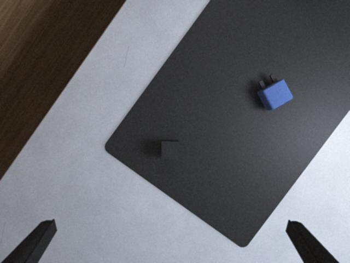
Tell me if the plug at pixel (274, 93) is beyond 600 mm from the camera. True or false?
false
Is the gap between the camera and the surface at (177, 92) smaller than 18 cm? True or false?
false
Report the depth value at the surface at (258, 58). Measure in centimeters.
39.0 cm, roughly.
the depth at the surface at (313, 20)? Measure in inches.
It's about 15.4 in away.
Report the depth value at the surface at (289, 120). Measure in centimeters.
That's 39.8 cm.
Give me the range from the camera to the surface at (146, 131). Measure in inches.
Maybe 15.3 in.
